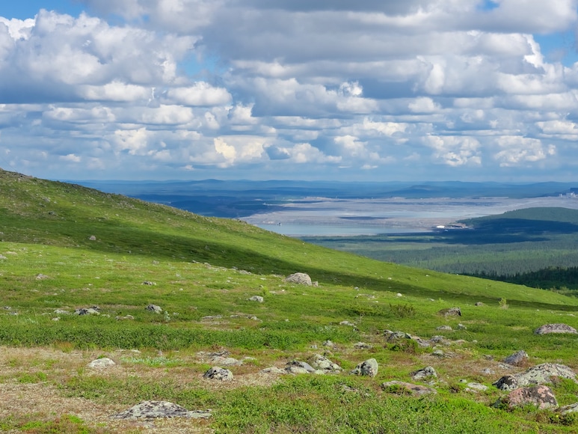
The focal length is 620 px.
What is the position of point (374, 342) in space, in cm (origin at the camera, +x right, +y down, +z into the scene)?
(528, 775, 3802)

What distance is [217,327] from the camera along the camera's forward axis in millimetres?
40661

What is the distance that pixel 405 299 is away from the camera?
63.5m

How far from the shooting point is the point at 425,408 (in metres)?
21.0

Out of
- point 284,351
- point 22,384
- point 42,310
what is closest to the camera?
point 22,384

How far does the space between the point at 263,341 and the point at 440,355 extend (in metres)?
9.97

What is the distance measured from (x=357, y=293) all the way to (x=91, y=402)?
149 feet

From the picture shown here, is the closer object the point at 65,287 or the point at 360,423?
the point at 360,423

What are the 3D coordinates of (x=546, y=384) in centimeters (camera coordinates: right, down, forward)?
(1111, 722, 2627)

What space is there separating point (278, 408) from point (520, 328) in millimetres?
32766

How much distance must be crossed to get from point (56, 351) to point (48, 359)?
8.31ft

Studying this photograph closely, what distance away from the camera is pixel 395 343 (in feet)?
120

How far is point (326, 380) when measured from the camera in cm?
2480

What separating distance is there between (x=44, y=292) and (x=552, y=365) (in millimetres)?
36873

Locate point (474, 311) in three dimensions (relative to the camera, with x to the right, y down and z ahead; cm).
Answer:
(1720, 878, 5667)

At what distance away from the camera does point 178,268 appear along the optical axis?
6917 centimetres

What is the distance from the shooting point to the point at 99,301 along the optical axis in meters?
46.8

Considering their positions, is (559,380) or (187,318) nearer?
(559,380)

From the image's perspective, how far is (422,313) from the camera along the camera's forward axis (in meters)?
52.2

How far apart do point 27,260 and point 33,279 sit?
10.5 metres

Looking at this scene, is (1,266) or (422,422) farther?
(1,266)

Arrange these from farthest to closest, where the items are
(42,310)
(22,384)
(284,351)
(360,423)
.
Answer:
(42,310)
(284,351)
(22,384)
(360,423)

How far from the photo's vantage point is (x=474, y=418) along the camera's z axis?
20275 mm
